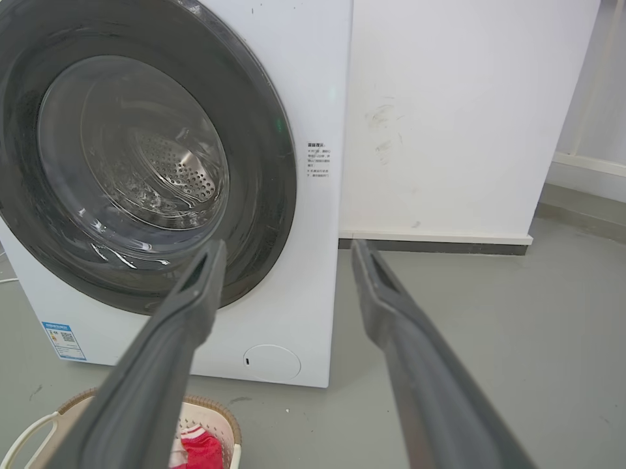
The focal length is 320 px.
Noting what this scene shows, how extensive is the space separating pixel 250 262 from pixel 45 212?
352 millimetres

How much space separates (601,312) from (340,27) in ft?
3.439

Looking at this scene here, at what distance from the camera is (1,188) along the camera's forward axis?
0.443 m

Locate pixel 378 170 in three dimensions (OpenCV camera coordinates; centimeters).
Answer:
(20.5, -20.6, 105.8)

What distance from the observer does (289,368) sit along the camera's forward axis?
0.637 metres

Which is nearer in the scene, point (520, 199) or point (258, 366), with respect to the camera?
point (258, 366)

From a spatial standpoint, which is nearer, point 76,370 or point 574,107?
point 76,370

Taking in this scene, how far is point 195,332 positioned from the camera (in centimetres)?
8.2

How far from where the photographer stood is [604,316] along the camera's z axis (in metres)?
0.912

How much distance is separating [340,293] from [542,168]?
0.720m

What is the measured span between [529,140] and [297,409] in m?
0.977

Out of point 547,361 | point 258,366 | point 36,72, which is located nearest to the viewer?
point 36,72

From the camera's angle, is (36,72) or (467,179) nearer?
(36,72)

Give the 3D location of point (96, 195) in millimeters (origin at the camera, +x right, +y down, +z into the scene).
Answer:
(-390, -70, 540)

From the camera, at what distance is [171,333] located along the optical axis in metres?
0.073

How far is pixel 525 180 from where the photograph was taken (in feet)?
3.440

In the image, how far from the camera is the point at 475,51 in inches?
34.93

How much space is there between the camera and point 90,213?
52.7cm

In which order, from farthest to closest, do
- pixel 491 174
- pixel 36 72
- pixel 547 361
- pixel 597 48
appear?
pixel 597 48
pixel 491 174
pixel 547 361
pixel 36 72

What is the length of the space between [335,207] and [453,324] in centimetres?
59.9

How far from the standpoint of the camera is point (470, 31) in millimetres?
866

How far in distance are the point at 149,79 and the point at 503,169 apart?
3.327 feet

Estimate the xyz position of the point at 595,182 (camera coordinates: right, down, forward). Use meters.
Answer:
(1.228, -0.230, 1.484)
